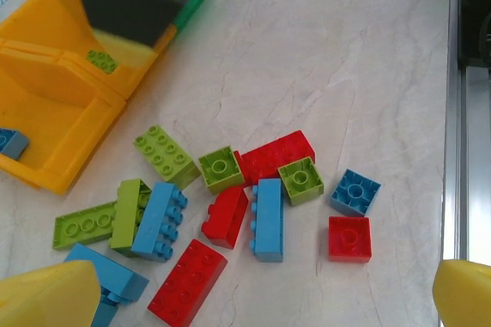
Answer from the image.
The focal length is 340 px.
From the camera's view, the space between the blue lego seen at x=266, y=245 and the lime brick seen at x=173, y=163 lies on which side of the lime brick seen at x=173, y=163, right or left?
right

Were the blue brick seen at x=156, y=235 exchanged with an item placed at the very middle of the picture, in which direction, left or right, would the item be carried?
left

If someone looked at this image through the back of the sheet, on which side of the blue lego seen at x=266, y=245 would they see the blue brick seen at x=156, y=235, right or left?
right

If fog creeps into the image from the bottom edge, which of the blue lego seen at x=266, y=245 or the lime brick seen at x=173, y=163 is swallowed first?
the blue lego

